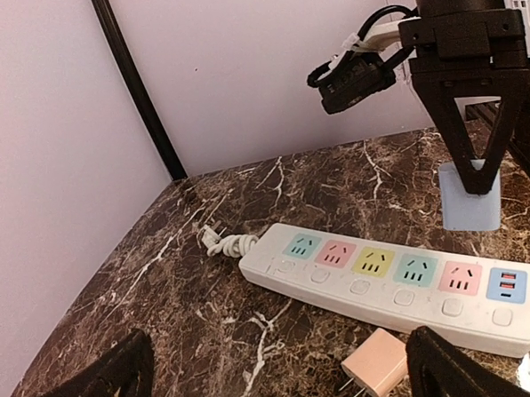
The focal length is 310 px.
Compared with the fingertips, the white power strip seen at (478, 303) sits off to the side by 15 cm right.
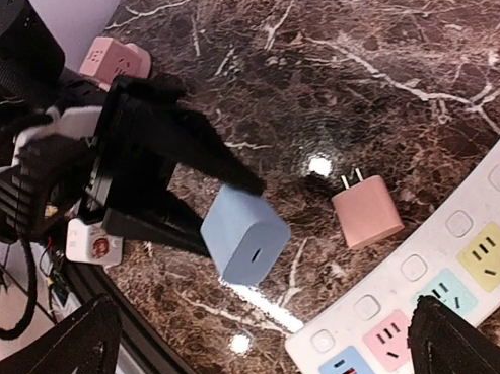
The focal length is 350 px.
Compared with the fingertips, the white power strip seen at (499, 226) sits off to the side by 15 cm right.
